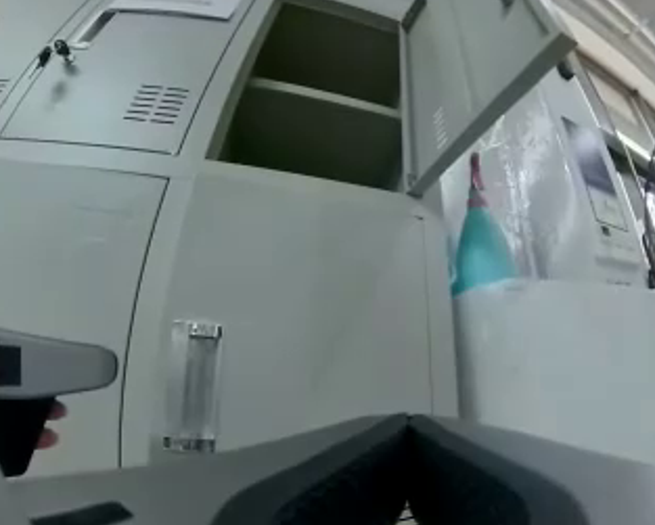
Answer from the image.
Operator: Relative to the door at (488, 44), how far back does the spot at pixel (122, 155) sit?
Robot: About 7.6 cm.
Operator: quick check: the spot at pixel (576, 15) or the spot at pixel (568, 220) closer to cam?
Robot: The spot at pixel (568, 220).
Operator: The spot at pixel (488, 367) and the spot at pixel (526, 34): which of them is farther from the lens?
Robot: The spot at pixel (488, 367).
